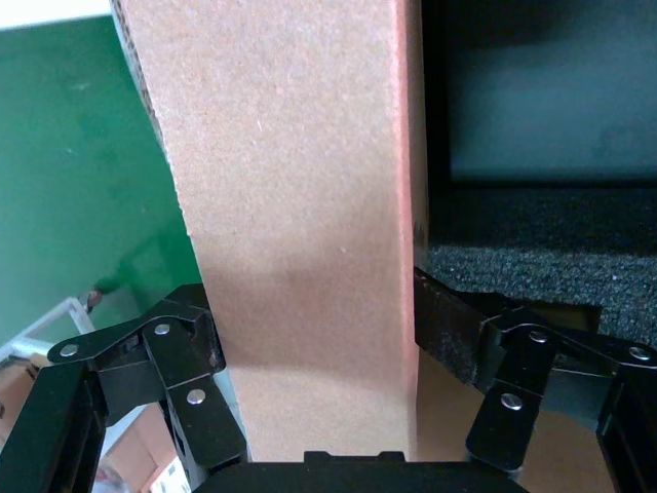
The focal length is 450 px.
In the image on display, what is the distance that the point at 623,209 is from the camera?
309 millimetres

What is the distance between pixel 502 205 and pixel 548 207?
0.030m

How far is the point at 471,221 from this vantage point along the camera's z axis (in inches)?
12.90

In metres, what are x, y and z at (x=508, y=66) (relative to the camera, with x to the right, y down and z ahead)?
(0.123, -0.124, 0.317)

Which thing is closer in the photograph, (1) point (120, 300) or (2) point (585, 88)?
(2) point (585, 88)

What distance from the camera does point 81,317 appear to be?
5.329 feet

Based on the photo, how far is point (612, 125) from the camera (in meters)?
0.317

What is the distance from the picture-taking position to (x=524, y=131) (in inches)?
13.37

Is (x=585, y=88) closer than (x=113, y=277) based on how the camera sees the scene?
Yes

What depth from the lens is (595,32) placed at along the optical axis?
0.289m

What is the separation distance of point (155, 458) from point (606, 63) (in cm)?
127.3

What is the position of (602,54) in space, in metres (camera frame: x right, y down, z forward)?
(0.172, -0.121, 0.296)

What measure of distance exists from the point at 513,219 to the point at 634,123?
0.098 meters

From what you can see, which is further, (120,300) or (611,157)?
(120,300)

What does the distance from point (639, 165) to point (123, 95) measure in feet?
3.874

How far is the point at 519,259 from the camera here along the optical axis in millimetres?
288

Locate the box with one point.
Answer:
(299, 204)

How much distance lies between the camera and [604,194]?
0.330 metres
